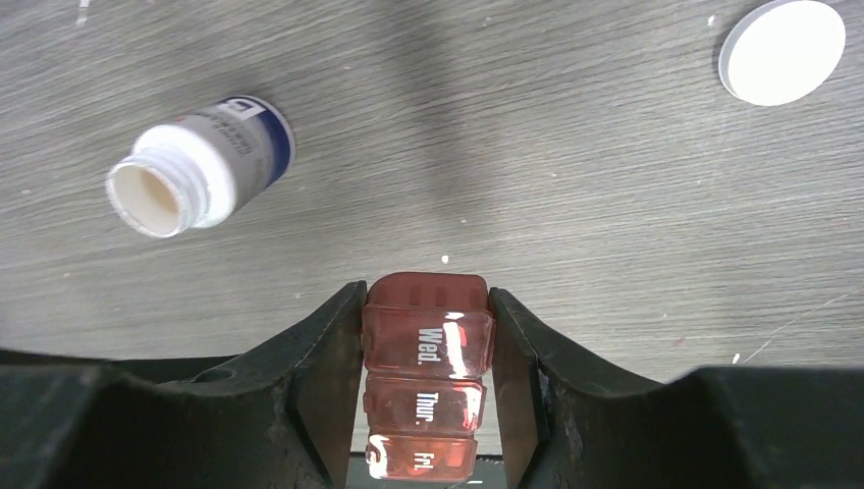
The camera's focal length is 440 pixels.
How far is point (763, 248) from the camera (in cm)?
22.8
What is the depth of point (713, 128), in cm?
20.4
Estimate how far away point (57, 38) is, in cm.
24.7
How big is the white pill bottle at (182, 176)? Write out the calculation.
Physical size ~ 9.2 cm
Edges: (112, 204), (292, 134)
Size in pixels = sqrt((292 - 112)**2 + (204 - 134)**2) = 193 px
